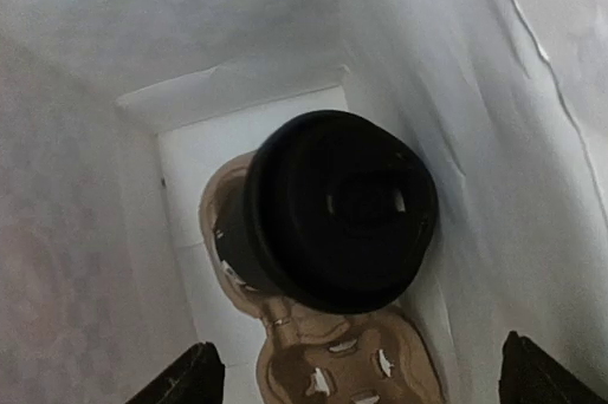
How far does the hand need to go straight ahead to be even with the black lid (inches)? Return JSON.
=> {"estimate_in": 2.7}
